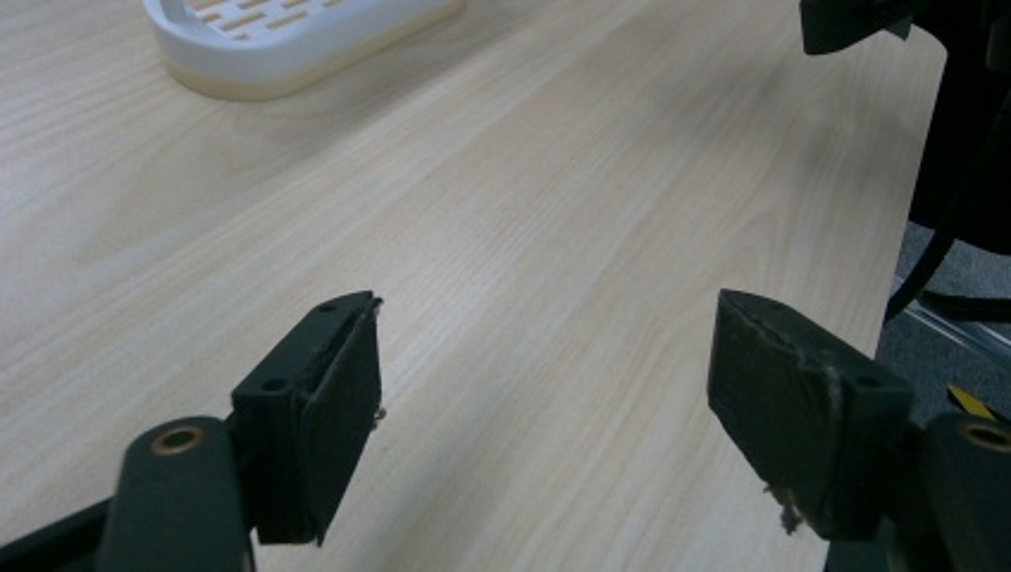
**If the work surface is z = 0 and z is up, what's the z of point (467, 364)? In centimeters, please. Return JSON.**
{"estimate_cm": 0.0}

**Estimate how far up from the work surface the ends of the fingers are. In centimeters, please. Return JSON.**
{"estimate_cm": 6.1}

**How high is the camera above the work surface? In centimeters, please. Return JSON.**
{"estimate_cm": 15.5}

